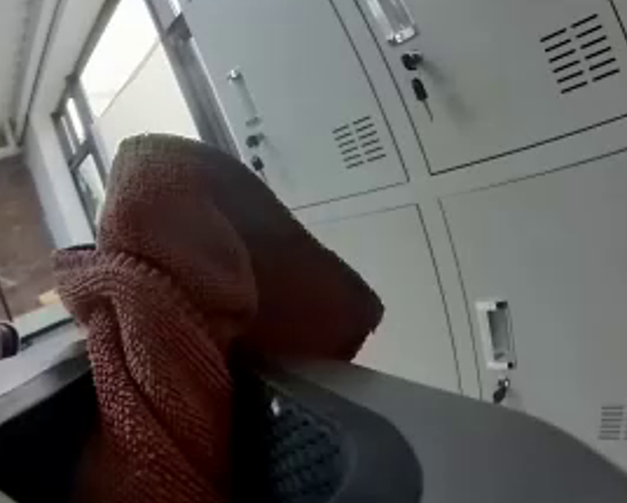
> Point to a reddish cloth, then give the depth in inches.
(188,253), 3.4 in
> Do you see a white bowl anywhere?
nope
> What distance separates the point at (3,3) from the camera?
54.1 in
